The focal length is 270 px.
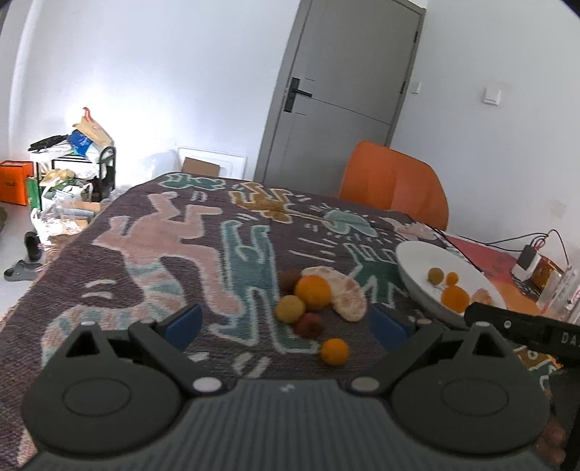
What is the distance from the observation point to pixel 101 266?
9.20 inches

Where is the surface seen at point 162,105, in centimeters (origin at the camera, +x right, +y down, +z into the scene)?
(-80.2, -88.6, 145.2)

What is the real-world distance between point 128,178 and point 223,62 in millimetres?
1019

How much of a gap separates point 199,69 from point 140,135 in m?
0.586

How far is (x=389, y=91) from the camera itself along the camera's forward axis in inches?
62.49

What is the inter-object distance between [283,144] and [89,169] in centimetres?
129.4

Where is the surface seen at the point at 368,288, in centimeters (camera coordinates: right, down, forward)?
(10.4, 6.0, 33.2)

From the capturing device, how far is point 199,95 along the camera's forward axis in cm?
146.8

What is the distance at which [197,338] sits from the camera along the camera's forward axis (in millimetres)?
200

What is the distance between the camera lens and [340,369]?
210 mm

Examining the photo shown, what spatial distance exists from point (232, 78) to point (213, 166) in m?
0.591

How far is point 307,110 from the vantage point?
5.265 feet

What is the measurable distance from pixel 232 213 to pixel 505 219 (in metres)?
1.078

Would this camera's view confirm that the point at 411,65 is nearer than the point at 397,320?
No

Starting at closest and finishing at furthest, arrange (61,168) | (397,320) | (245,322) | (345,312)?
(397,320) → (245,322) → (345,312) → (61,168)

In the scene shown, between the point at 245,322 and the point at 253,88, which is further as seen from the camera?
the point at 253,88

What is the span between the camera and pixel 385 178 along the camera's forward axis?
0.904m

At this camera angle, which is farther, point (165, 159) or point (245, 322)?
point (165, 159)

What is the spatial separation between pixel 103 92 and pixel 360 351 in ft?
6.705

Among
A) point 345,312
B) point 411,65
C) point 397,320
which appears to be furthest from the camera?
point 411,65

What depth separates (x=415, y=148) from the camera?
1.496m

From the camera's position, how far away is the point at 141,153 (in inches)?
62.04

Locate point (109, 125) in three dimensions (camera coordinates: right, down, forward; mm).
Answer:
(-1218, -801, 1433)
